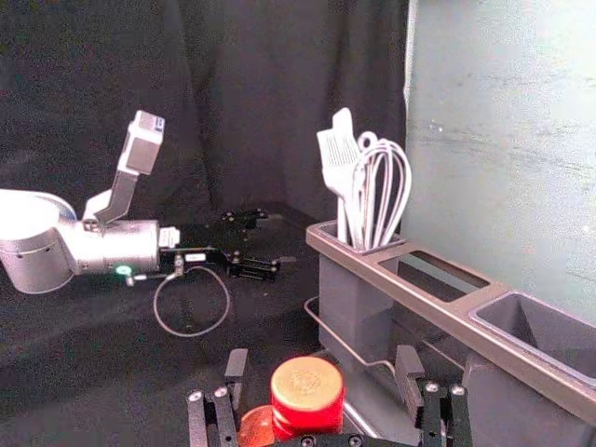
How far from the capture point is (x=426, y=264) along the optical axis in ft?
3.13

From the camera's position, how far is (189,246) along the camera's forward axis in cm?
40.0

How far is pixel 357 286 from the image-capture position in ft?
0.96

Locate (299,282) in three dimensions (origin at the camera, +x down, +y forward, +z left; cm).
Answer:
(8.8, 55.7, -0.3)

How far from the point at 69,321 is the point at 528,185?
31.61 inches

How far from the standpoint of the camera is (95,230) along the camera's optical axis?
1.193 feet

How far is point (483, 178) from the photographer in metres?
0.78

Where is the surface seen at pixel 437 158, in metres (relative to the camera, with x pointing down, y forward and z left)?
(-0.155, 0.862, -0.330)

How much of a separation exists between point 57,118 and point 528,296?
781mm

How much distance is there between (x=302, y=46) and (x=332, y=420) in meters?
0.81

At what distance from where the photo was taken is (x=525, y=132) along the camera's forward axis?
2.251 ft

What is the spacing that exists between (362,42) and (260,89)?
258 mm

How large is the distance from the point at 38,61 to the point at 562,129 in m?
0.93

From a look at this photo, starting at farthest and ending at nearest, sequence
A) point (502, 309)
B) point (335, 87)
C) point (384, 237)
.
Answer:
point (335, 87) → point (384, 237) → point (502, 309)

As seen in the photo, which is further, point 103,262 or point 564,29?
point 564,29

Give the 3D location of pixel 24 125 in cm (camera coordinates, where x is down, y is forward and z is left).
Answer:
(-18.0, 65.9, 49.5)

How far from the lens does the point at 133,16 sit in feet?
2.18

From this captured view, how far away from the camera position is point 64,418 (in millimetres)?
341

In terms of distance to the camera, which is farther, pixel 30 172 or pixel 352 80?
pixel 352 80

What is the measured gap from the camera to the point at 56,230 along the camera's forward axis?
0.35 m

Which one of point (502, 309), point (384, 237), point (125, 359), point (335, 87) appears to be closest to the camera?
point (502, 309)

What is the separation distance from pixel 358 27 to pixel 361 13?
0.03 metres

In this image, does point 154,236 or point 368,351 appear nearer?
point 368,351
